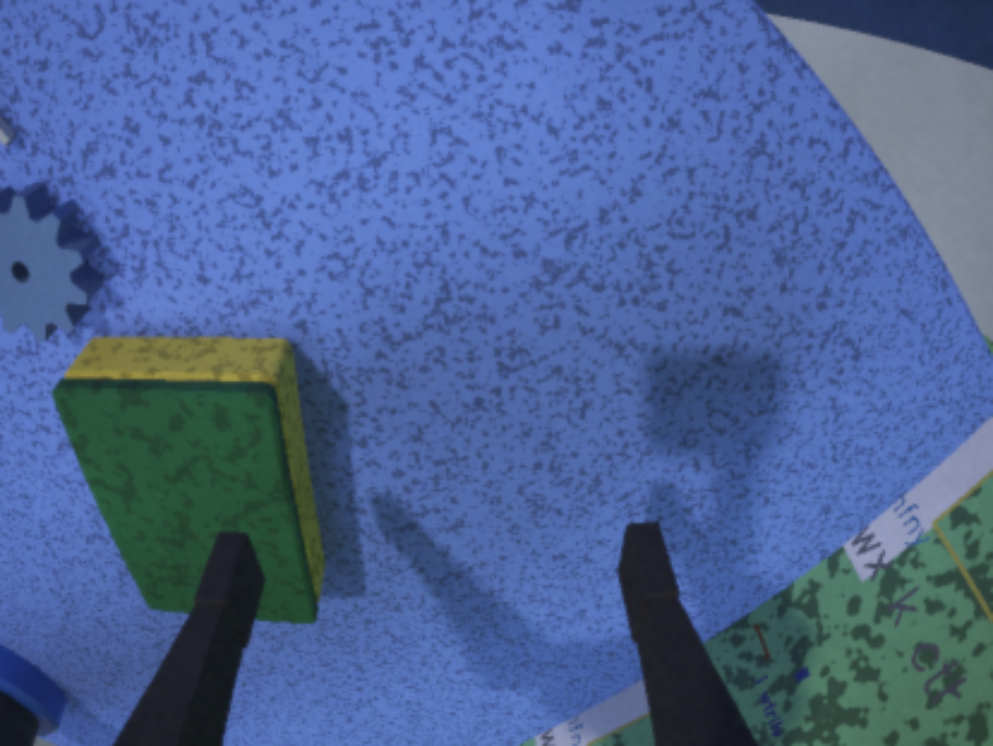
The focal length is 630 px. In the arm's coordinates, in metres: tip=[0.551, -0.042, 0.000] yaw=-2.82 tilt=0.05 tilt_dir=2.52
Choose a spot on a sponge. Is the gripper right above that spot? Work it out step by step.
Sponge: pixel (197, 461)
Going straight down, the gripper lands at: (435, 402)
Offset right in the picture ≈ -0.056 m
Offset up in the picture ≈ 0.005 m, after correcting for the viewing angle (in raw pixels, the point is below the landing spot)
Picture right, in the arm's axes = (cos(yaw), sin(yaw)) = (cos(-2.82), sin(-2.82)) = (-0.949, -0.316)
Picture up, in the arm's axes = (-sin(yaw), cos(yaw)) = (0.316, -0.949)
Move = offset right × picture right + offset up × picture up = -0.056 × (-0.949, -0.316) + 0.005 × (0.316, -0.949) = (0.055, 0.013) m
Target = tip + move = (0.551, -0.042) + (0.055, 0.013) = (0.606, -0.029) m
Distance to move = √(0.055² + 0.013²) = 0.057 m
Lined up (within 0.02 m)? 0.057 ≥ 0.02, so no
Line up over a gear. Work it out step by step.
Gear: pixel (41, 253)
Going straight down, the gripper lands at: (435, 402)
Offset right in the picture ≈ -0.089 m
Offset up in the picture ≈ 0.056 m
Picture right, in the arm's axes = (cos(yaw), sin(yaw)) = (cos(-2.82), sin(-2.82)) = (-0.949, -0.316)
Picture up, in the arm's axes = (-sin(yaw), cos(yaw)) = (0.316, -0.949)
Move = offset right × picture right + offset up × picture up = -0.089 × (-0.949, -0.316) + 0.056 × (0.316, -0.949) = (0.102, -0.025) m
Target = tip + move = (0.551, -0.042) + (0.102, -0.025) = (0.653, -0.067) m
Distance to move = √(0.102² + (-0.025)²) = 0.105 m
Lined up to begin with (within 0.02 m)? 0.105 ≥ 0.02, so no
